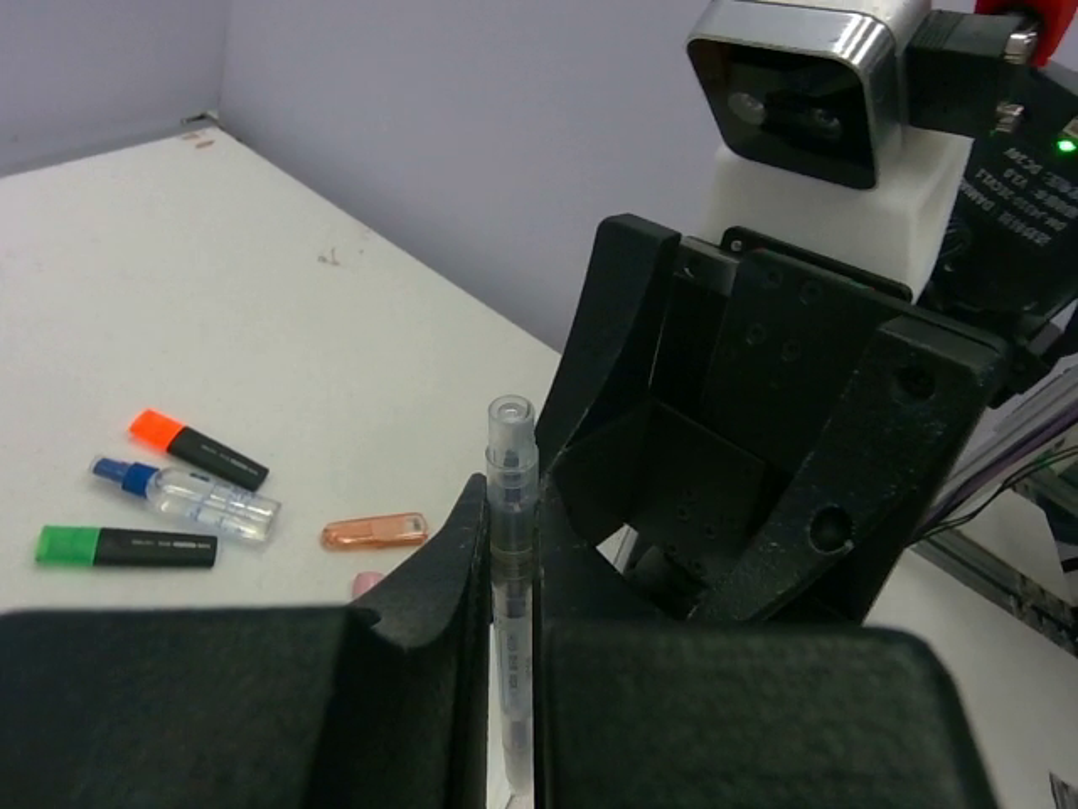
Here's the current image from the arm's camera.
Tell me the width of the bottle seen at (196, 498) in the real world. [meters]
The bottle seen at (196, 498): about 0.036 m.
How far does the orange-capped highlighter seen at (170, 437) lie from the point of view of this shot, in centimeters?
Around 50.9 cm.
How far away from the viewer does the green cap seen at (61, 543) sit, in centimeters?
42.3 cm from the camera.
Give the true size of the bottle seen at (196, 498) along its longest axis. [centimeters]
Roughly 12.8 cm at its longest.
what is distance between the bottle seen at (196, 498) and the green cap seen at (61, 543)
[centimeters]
The distance is about 8.3 cm.
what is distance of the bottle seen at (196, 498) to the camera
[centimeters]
Estimated at 47.5 cm.
